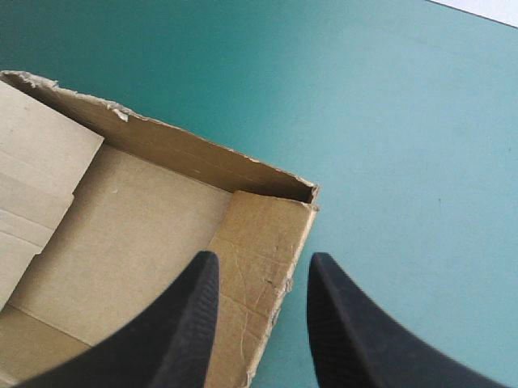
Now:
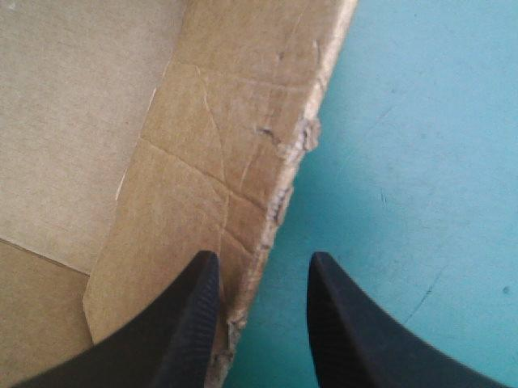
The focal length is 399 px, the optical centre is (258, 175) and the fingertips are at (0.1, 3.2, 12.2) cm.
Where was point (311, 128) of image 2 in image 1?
[289, 282]
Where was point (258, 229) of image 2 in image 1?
[263, 327]
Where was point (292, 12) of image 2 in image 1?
[282, 229]
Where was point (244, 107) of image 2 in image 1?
[258, 268]
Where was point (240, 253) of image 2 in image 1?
[254, 340]
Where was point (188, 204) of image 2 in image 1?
[221, 314]
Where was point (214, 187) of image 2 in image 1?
[240, 307]
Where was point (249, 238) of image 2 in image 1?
[259, 332]
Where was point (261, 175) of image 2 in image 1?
[266, 302]
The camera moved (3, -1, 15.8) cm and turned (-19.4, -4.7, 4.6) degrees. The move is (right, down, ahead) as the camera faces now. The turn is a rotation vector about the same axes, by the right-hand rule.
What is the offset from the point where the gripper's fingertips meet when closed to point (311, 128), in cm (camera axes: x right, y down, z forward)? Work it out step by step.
Same point in image 1: (289, 282)
Lens distortion: small, but the shift is too small to rely on once the turn is undone
Depth by eye ≈ 11.3 cm
Right of the camera = (x - centre x) × depth / focal length = (311 - 258) × 11.3 / 399 = 1.5 cm
Down from the camera = (y - centre y) × depth / focal length = (128 - 175) × 11.3 / 399 = -1.3 cm
From the fingertips = (right, down, depth) - fingertips = (1.5, -1.3, 11.3) - (0.1, 3.2, 12.2) = (1.4, -4.5, -0.9) cm
Would the fingertips close on that exact spot? no
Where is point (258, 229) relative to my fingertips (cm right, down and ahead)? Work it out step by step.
Same point in image 1: (263, 327)
Lens distortion: small
Without the rotation = (263, 327) rotated by (19.4, 4.7, -4.6) degrees = (301, 183)
Disparity in y = 183 - 229 = -46 px
Pixels from centre = 183 - 175 = 8 px
Depth = (focal length × move down - pixels from centre × move ahead) / disparity = (399 × (-1) - 8 × 15.8) / (-46) = (-399 - 126.4) / (-46) = -525.4 / (-46) = 11.4 cm
Right of the camera = (x - centre x) × depth / focal length = (258 - 258) × 11.4 / 399 = 0.0 cm
Down from the camera = (y - centre y) × depth / focal length = (229 - 175) × 11.4 / 399 = 1.5 cm
From the fingertips = (right, down, depth) - fingertips = (0.0, 1.5, 11.4) - (0.1, 3.2, 12.2) = (-0.1, -1.7, -0.8) cm
Would the fingertips close on that exact spot? no
